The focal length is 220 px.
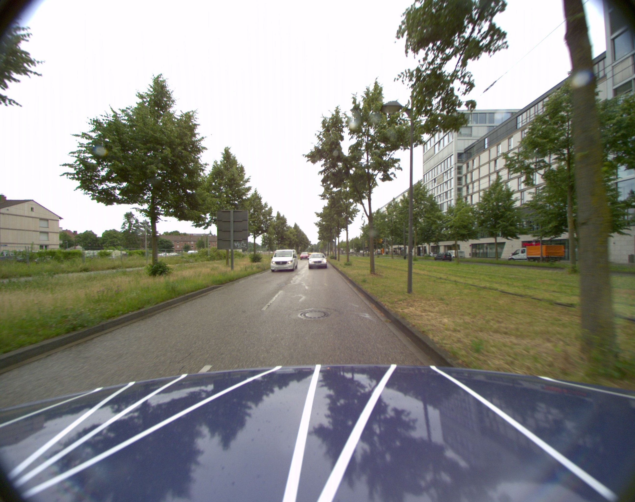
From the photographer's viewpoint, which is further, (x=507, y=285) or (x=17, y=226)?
(x=17, y=226)

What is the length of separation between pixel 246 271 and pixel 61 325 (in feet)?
39.2

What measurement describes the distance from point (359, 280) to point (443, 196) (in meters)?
67.7

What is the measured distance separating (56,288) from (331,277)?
12705mm

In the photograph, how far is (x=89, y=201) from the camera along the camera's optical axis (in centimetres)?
983

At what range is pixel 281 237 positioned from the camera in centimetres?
5361

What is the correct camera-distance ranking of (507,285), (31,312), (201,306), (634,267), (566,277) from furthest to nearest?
1. (634,267)
2. (566,277)
3. (507,285)
4. (201,306)
5. (31,312)

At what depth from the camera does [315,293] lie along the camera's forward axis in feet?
29.4

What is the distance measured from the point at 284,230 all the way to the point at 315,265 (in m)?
32.0

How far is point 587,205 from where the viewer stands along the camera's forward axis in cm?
237

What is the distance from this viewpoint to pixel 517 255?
3161 cm

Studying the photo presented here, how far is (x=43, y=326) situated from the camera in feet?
14.4

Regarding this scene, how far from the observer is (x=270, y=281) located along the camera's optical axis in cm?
1309

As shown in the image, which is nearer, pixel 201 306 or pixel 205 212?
pixel 201 306

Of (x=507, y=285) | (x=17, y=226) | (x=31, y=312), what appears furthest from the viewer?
(x=17, y=226)

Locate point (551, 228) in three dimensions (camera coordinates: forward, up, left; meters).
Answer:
(23.25, 2.62, -24.31)

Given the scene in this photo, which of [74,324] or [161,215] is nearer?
[74,324]

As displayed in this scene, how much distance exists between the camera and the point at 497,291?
8021 millimetres

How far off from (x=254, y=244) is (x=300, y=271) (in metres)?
15.6

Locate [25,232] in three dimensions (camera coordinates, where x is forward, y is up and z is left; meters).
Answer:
(44.62, 4.16, 58.77)

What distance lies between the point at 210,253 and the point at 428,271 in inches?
1408

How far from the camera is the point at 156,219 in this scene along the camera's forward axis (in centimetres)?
1214

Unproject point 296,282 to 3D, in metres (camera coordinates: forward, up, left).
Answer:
(12.41, -1.59, 1.23)
